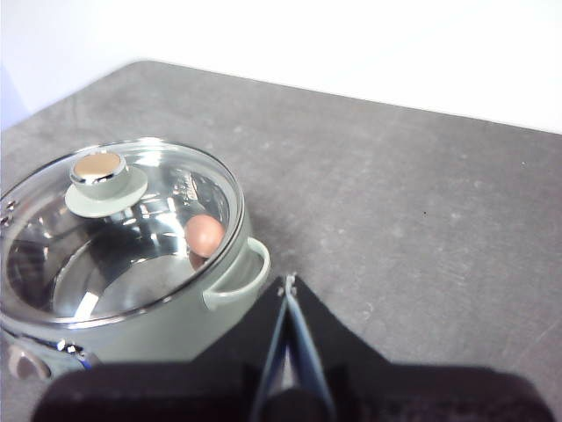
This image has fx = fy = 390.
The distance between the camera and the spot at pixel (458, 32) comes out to 66cm.
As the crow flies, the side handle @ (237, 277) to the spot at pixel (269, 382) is 27cm.
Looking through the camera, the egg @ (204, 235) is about 44cm away.
